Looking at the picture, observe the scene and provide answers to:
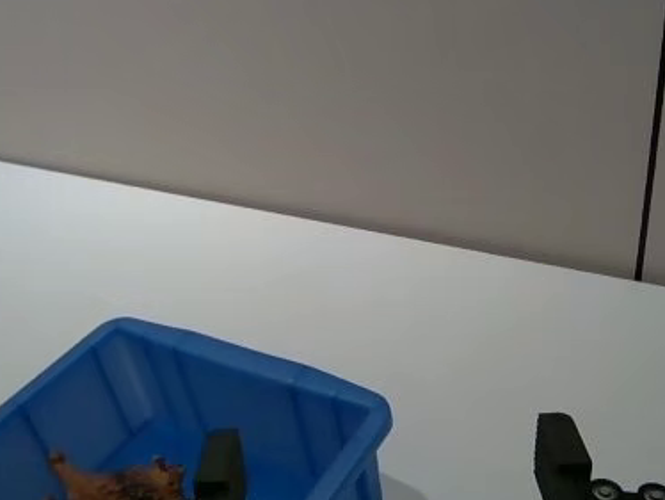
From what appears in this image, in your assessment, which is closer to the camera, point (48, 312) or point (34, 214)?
point (48, 312)

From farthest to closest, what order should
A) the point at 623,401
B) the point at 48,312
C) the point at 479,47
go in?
the point at 48,312
the point at 479,47
the point at 623,401

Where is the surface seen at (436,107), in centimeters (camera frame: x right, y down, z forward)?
(7.2, -9.9, 48.5)

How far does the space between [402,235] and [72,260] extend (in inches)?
10.86

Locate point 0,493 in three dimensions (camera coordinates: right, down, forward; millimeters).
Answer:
(-158, 117, 338)

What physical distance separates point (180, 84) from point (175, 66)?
1.5 centimetres

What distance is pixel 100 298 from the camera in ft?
1.78

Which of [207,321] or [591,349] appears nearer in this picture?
[591,349]

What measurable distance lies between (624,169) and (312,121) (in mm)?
236

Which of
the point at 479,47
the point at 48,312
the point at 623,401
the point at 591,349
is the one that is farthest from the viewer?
the point at 48,312

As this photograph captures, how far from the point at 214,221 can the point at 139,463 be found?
0.870 ft

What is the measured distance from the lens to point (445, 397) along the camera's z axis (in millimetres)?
402

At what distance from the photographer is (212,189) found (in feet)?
2.12

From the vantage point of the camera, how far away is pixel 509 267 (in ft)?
1.63

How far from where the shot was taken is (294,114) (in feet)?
1.81

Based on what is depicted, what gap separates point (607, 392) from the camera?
38.5 cm

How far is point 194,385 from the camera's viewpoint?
37.2 cm

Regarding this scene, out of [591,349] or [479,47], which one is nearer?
[591,349]

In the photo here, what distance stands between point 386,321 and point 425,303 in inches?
1.21

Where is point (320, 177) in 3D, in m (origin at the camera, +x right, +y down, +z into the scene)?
(-0.009, -0.059, 0.572)

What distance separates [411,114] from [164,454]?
0.28 meters

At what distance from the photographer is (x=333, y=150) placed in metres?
0.55

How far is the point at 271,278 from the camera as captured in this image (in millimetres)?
532
